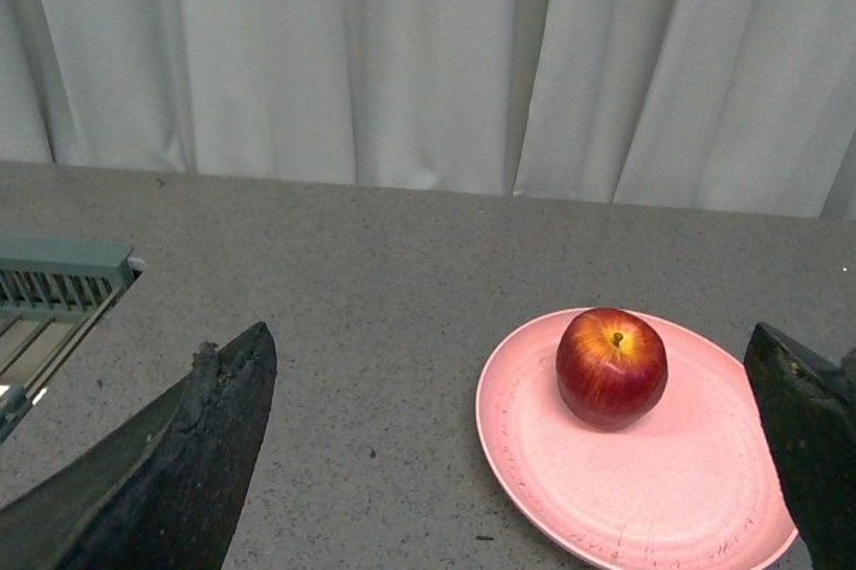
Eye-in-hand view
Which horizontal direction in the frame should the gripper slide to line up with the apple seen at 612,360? Right.
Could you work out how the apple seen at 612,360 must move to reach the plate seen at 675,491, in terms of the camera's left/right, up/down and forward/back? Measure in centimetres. 4.0 centimetres right, then 8.6 centimetres down, then 0.7 centimetres back.
